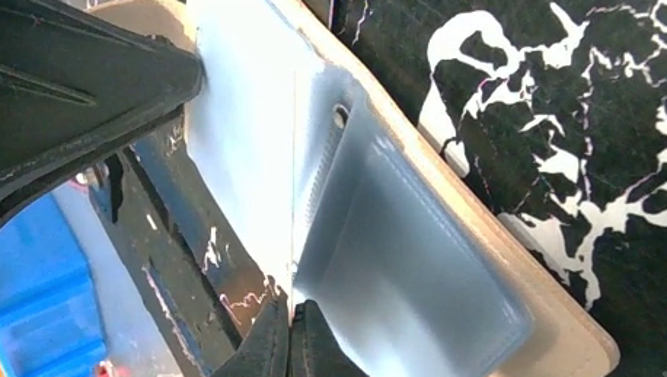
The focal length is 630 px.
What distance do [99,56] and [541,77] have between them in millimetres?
132

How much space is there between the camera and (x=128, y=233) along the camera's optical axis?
418mm

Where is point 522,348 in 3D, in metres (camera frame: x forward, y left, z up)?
(0.128, -0.038, -0.033)

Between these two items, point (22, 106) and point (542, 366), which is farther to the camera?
point (22, 106)

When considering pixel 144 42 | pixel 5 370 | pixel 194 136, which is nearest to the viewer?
pixel 144 42

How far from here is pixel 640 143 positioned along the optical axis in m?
0.099

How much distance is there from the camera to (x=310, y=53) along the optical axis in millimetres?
152

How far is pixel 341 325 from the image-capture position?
18.7 cm

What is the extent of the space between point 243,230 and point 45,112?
0.243 ft

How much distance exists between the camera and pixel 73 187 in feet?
1.723

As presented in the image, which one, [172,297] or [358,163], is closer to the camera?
[358,163]

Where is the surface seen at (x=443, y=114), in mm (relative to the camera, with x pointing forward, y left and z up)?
(133, -22, 15)

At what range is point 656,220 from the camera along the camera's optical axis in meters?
0.101

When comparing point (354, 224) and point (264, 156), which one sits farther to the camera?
point (264, 156)

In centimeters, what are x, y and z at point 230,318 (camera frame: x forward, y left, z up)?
(29.5, 4.9, -6.2)

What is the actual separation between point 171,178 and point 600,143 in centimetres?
22.7

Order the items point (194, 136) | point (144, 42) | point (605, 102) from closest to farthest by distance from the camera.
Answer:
point (605, 102), point (144, 42), point (194, 136)

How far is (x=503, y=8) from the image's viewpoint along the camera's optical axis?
11.2 cm

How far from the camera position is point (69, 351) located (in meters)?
0.689

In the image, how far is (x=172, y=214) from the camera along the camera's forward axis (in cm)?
31.6

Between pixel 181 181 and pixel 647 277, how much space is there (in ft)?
0.713

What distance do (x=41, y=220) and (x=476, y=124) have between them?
607 mm

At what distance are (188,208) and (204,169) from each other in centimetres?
6.9
